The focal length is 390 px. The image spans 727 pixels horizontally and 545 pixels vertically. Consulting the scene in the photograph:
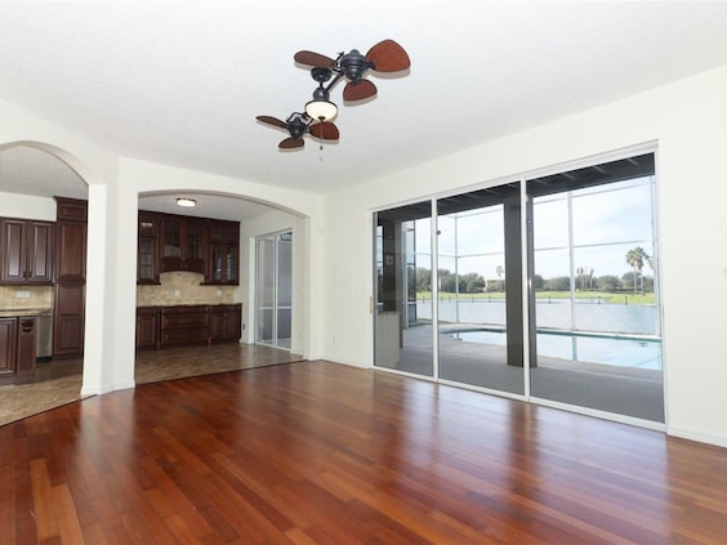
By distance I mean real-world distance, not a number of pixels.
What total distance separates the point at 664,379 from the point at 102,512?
4095mm

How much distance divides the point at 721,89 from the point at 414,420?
359 cm

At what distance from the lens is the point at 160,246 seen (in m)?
7.76

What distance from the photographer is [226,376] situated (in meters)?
5.33

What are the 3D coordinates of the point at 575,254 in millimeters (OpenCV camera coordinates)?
(2193, -187, 4036)

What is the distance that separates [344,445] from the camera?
294 centimetres

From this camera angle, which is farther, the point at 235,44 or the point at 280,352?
the point at 280,352

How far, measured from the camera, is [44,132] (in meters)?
3.68

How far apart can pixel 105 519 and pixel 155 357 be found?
18.0ft

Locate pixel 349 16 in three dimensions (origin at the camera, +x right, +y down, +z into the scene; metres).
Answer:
(-0.08, -1.55, 2.33)

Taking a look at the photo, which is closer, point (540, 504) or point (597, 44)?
point (540, 504)

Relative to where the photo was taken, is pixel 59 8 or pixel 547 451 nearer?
pixel 59 8

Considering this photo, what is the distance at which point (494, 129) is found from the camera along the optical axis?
4049mm

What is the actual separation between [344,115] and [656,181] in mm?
2814

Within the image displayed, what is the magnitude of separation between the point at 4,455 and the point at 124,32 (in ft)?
9.96

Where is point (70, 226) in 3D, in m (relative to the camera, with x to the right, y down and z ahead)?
(-5.03, -0.79, 6.51)

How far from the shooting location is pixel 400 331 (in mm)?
5800

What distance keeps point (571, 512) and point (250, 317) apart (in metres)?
7.49

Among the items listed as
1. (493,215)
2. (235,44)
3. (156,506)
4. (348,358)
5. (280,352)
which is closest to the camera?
(156,506)

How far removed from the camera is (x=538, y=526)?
194 centimetres

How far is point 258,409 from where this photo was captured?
3841 millimetres

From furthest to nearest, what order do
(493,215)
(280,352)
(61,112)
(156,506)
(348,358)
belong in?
(280,352) → (348,358) → (493,215) → (61,112) → (156,506)

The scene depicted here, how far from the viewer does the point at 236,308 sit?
28.5ft
